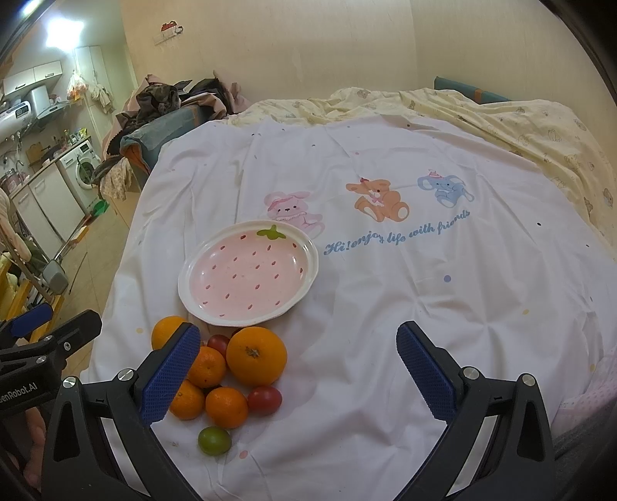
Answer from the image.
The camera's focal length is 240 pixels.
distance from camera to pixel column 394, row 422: 16 centimetres
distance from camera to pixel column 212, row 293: 31 centimetres
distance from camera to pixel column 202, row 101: 80 centimetres
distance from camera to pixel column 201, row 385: 20 centimetres
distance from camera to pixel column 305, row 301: 29 centimetres
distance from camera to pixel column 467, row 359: 19 centimetres
